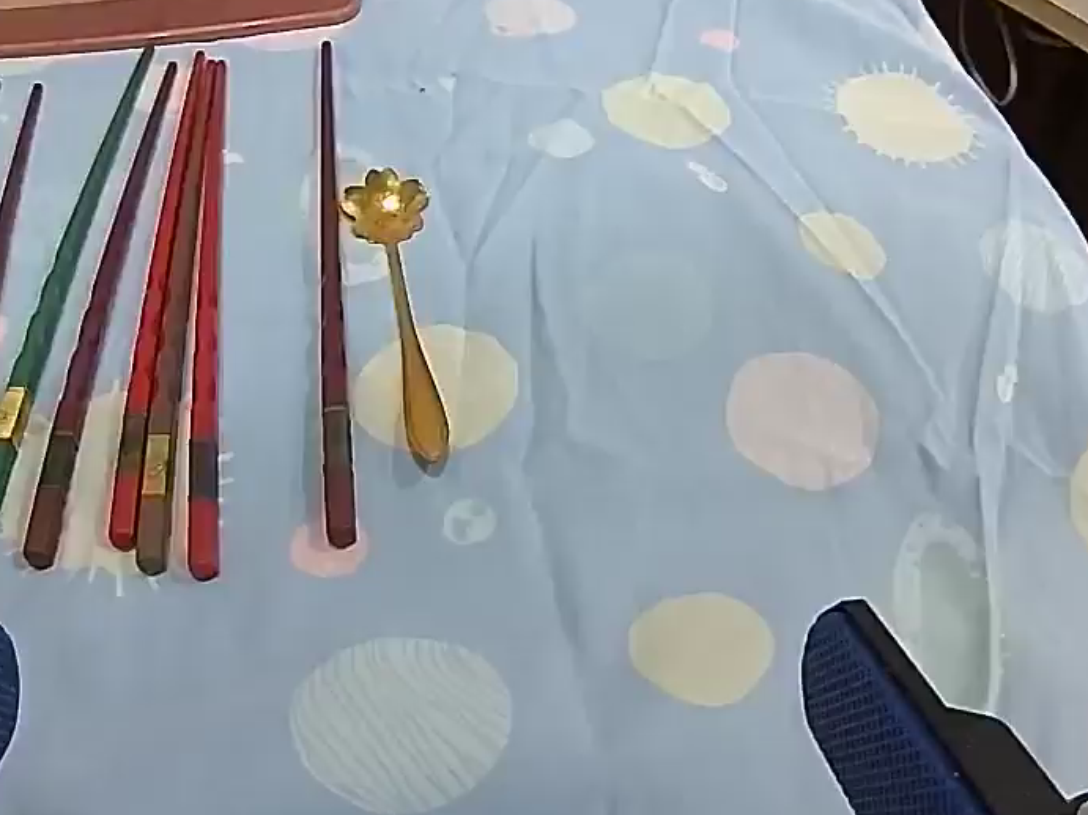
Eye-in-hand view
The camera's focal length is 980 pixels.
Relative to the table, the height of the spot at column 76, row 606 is 0 mm.
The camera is 208 mm above the table.
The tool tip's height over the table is 87 mm.
